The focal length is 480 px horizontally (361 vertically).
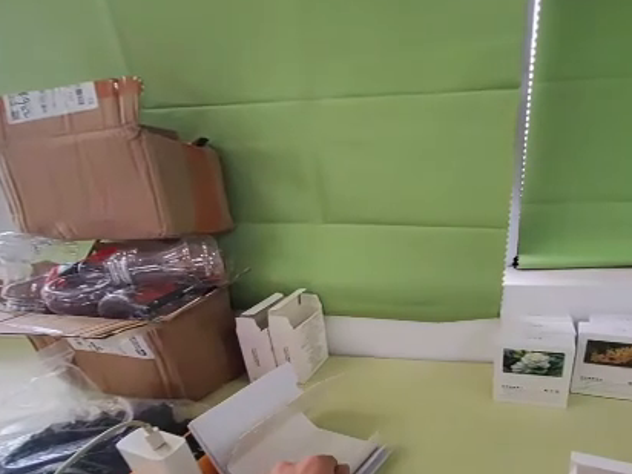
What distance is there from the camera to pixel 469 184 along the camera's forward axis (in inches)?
20.55

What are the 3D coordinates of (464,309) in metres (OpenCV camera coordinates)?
(0.179, 0.114, 0.548)

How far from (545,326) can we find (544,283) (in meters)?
0.095

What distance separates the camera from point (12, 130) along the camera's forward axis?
61.8 centimetres

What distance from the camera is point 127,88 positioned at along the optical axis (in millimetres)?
552

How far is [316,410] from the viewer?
0.516 meters

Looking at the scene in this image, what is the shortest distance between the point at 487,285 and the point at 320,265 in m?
0.218

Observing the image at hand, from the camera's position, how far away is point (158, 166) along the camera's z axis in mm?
566

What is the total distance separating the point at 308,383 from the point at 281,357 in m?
0.055

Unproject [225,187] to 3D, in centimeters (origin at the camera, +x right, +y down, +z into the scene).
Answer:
(-11.2, -8.1, 66.2)

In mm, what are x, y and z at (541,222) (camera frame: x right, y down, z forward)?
(287, -25, 584)

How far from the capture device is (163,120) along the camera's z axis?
0.685 meters

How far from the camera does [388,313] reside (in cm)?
59.9

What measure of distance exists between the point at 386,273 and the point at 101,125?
37.3 cm

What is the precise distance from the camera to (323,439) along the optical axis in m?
0.429

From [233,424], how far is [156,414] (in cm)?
10.3

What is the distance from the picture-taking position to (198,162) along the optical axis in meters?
0.621

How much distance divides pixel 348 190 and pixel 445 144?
0.449 feet
